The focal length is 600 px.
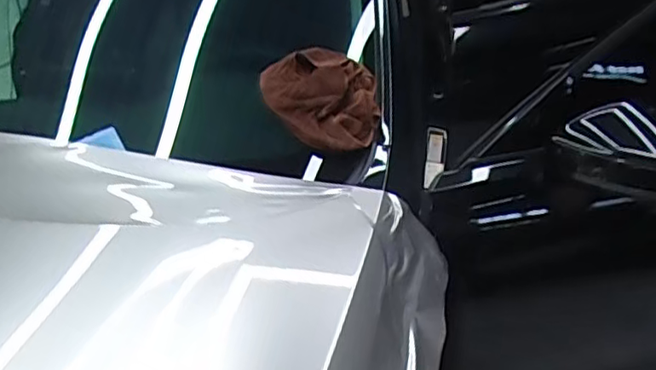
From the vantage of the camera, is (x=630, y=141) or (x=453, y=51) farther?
(x=453, y=51)

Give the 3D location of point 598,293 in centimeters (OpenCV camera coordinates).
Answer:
(60.5, 24.3, 134.6)

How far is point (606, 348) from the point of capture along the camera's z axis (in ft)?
4.538

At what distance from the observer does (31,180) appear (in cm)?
109.2

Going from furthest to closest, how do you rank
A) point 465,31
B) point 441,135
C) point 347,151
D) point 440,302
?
point 465,31, point 441,135, point 347,151, point 440,302

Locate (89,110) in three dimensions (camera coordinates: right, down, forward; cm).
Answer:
(-79.3, -24.8, 200.5)

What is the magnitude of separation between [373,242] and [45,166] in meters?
0.620

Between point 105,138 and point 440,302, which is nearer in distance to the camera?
point 440,302

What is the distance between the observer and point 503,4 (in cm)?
244.7

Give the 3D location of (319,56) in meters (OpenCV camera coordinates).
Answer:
(-0.016, -0.248, 1.165)

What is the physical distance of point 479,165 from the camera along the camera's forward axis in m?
1.147

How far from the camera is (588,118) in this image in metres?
1.067

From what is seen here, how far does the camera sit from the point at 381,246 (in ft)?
2.896

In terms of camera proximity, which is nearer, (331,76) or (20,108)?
(331,76)

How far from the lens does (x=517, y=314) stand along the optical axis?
1.339m

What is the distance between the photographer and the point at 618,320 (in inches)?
54.29

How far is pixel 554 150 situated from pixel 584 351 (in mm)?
535

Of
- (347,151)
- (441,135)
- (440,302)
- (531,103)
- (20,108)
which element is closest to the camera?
(440,302)

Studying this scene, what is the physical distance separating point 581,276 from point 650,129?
40.8 cm

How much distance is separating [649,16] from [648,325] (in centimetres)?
69.8

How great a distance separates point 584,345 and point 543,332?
106 millimetres

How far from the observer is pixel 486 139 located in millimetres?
1189

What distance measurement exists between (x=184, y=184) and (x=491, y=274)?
2.101 ft
